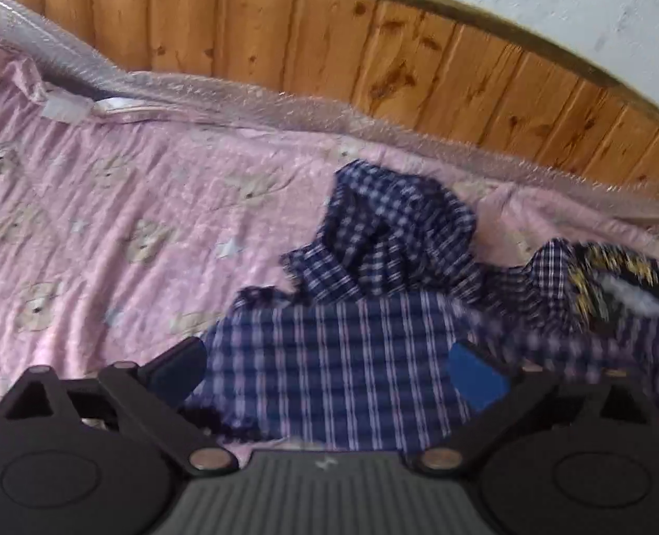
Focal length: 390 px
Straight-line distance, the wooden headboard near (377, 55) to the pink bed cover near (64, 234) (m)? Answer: Around 0.385 meters.
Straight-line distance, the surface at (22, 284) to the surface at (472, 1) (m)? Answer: Around 0.534 meters.
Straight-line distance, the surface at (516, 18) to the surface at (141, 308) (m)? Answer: Around 0.478 meters.
